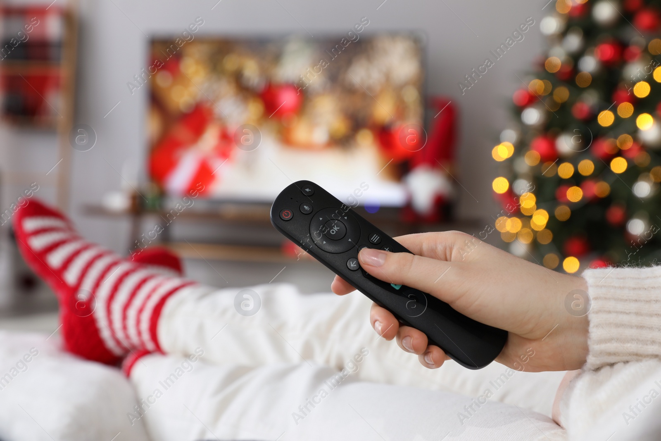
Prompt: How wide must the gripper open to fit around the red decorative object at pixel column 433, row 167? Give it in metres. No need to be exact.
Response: Roughly 0.16 m

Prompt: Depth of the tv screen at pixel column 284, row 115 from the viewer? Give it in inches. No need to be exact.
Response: Roughly 107 in

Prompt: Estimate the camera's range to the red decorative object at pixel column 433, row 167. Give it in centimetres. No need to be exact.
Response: Roughly 252 cm

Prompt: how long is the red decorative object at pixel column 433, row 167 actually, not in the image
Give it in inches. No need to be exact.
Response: Roughly 18 in

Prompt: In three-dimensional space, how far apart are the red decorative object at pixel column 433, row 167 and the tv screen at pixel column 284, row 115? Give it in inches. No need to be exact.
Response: Roughly 25 in

